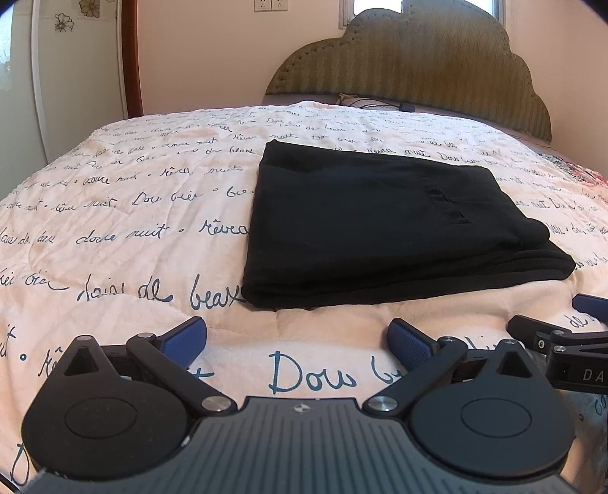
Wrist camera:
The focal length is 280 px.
**Question:** Please compare the spot at 165,125 and the script-printed quilt near 132,212 and say which is nearer to the camera.
**Answer:** script-printed quilt near 132,212

